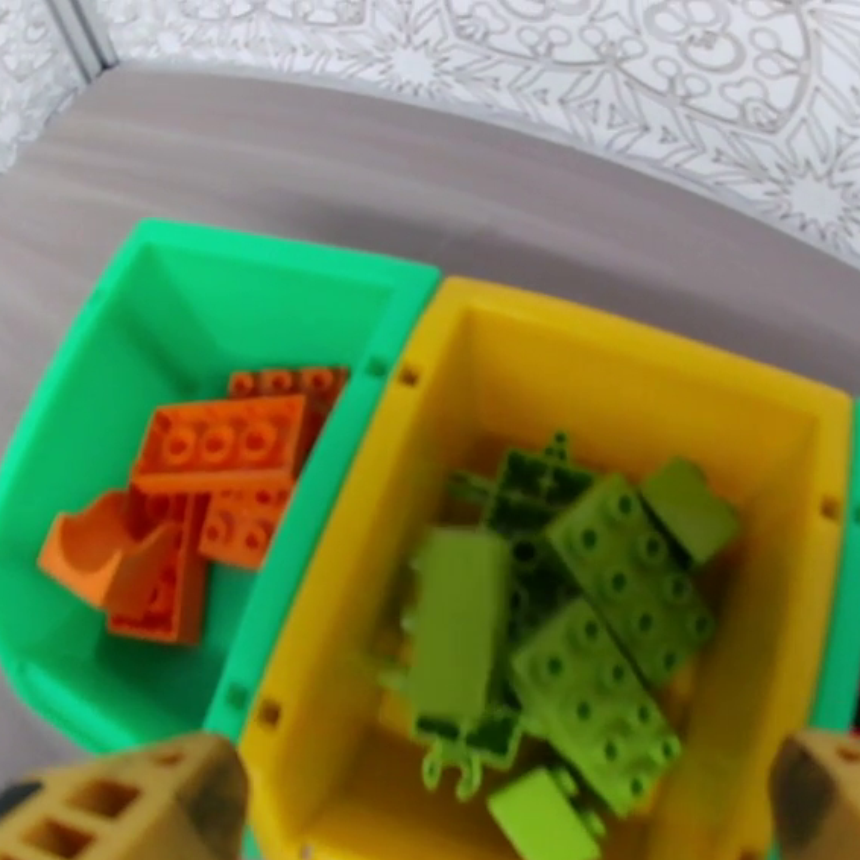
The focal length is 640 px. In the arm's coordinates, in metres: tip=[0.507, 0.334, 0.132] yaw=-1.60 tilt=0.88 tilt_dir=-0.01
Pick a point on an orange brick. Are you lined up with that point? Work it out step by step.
Orange brick: at (252, 442)
Going straight down, the gripper lands at: (531, 752)
Gap right in the image ≈ -0.092 m
Gap up in the image ≈ 0.096 m
Image right, in the arm's axes = (cos(yaw), sin(yaw)) = (cos(-1.60), sin(-1.60)) = (-0.029, -1.000)
Image up, in the arm's axes = (-sin(yaw), cos(yaw)) = (1.000, -0.029)
Move = gap right · image right + gap up · image up = -0.092 · (-0.029, -1.000) + 0.096 · (1.000, -0.029) = (0.099, 0.089) m
Goal = tip + move = (0.507, 0.334) + (0.099, 0.089) = (0.606, 0.423) m
Distance to move = √(0.099² + 0.089²) = 0.133 m
Lined up (within 0.02 m)? 0.133 ≥ 0.02, so no
